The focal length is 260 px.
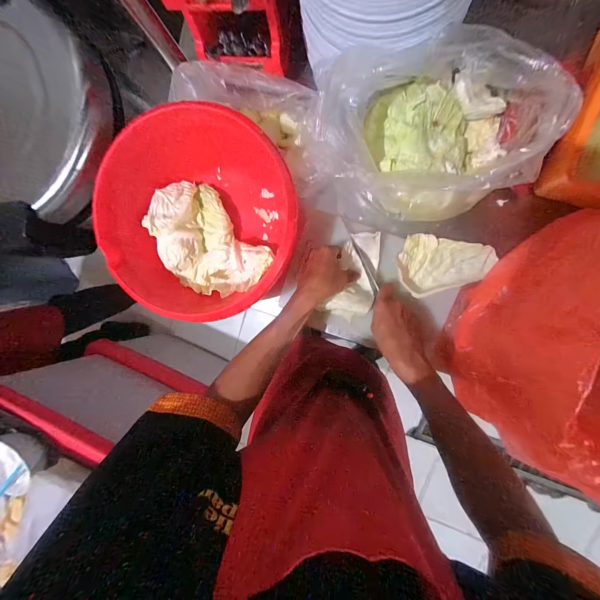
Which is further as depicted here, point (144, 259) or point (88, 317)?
point (88, 317)

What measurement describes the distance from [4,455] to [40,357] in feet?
1.944

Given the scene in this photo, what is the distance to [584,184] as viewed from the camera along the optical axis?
1.181ft

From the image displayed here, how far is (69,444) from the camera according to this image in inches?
27.96

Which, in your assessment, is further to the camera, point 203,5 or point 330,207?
point 330,207

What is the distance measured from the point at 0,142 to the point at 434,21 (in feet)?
2.941

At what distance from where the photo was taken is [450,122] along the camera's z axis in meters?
0.376

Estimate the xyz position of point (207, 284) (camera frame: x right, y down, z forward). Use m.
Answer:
(-0.164, -0.028, 0.459)

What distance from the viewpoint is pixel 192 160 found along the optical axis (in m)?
0.457

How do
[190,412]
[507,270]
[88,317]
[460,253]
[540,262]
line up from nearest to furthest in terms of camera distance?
[190,412] → [540,262] → [507,270] → [460,253] → [88,317]

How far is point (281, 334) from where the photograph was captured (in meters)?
0.371

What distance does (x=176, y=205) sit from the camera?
1.502 feet

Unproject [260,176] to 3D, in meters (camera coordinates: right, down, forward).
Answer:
(-0.071, -0.223, 0.466)

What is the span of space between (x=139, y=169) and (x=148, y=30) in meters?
0.191

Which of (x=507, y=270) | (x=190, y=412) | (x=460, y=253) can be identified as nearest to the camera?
(x=190, y=412)

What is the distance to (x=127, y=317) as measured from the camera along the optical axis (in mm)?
1418

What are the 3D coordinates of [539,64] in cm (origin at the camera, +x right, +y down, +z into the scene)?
(27.2, -26.7, 29.3)

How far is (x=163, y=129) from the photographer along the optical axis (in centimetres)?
40.8

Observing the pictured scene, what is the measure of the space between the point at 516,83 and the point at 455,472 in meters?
0.486

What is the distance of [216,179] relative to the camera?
490 mm

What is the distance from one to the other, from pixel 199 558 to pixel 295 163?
1.779ft

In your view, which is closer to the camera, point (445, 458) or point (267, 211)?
point (445, 458)

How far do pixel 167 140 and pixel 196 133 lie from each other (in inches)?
1.93
